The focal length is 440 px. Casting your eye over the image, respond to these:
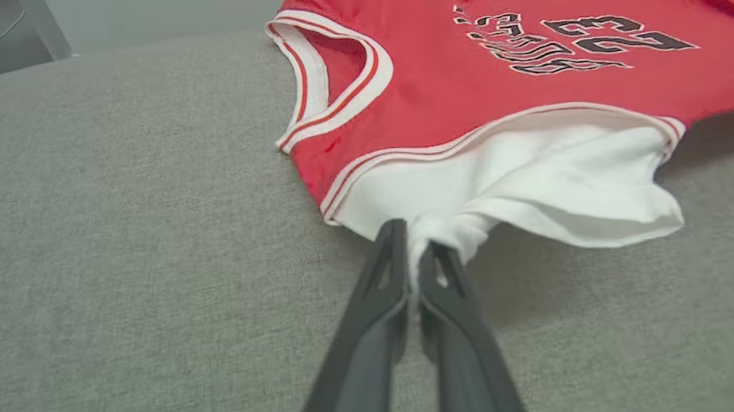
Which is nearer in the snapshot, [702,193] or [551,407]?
[551,407]

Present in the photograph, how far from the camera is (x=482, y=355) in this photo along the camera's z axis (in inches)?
2.67

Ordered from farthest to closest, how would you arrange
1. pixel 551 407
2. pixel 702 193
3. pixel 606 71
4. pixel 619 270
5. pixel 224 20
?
pixel 224 20
pixel 606 71
pixel 702 193
pixel 619 270
pixel 551 407

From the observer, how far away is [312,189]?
22.5cm

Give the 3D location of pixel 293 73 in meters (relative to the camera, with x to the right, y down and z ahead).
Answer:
(-0.051, -0.093, 0.310)

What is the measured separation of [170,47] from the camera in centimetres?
35.9

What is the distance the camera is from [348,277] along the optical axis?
0.194 m

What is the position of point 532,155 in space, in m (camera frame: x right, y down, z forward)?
(0.064, -0.020, 0.166)

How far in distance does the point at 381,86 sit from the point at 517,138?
11.9 cm

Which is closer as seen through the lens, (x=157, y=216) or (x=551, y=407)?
(x=551, y=407)

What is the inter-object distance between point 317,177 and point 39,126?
20.2cm

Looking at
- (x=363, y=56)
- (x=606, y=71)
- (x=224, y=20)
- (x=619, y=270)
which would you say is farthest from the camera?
(x=224, y=20)

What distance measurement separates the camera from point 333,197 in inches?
7.44

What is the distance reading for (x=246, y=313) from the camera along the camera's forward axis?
0.186m

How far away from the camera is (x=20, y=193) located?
24.7 cm

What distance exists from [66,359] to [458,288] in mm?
174

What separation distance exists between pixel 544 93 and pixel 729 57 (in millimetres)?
165

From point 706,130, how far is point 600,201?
17.6cm

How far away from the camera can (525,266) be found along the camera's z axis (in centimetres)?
19.3

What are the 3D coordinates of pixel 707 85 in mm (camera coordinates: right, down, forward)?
(198, -70, 237)

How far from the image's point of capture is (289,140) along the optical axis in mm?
251

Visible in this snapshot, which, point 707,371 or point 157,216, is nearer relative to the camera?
point 707,371

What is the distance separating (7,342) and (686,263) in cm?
29.8
